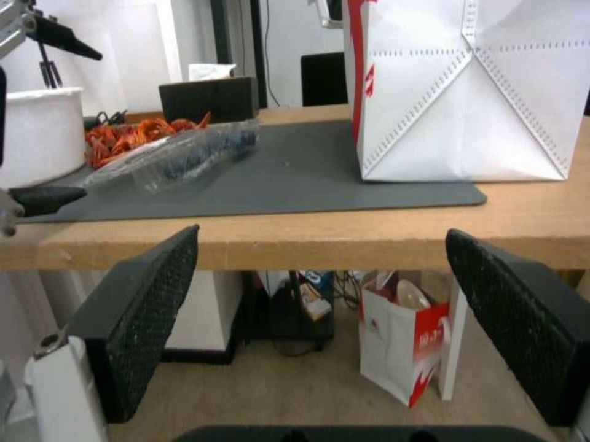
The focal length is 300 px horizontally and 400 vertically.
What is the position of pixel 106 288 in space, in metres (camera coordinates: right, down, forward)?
(-0.051, 0.013, 0.080)

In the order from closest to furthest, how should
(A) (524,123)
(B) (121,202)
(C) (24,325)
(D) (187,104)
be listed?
(A) (524,123), (B) (121,202), (D) (187,104), (C) (24,325)

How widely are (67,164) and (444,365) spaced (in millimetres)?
1098

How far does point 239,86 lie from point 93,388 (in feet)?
2.341

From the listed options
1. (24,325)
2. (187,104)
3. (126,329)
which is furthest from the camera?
(24,325)

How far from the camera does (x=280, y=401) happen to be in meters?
1.078

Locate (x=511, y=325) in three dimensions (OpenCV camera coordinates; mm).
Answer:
(62, 22, 85)

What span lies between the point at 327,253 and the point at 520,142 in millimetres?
211

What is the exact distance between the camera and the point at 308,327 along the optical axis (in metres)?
1.254

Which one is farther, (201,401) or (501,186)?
(201,401)

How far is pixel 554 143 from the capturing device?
27.9 centimetres

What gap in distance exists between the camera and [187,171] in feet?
1.247

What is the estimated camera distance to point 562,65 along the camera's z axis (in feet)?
0.853

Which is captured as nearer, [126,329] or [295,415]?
[126,329]

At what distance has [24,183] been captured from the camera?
1.322 ft

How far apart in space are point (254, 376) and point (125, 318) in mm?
1182

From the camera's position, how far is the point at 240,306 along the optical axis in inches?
53.49

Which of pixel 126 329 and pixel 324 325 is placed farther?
pixel 324 325

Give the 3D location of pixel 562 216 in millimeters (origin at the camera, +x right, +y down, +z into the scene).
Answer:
(212, -5, 236)

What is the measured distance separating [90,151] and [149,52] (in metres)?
0.442

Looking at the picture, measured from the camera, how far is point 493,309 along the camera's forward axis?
9.3cm

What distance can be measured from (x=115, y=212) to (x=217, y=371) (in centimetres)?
100.3

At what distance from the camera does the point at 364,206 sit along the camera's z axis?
27.7cm
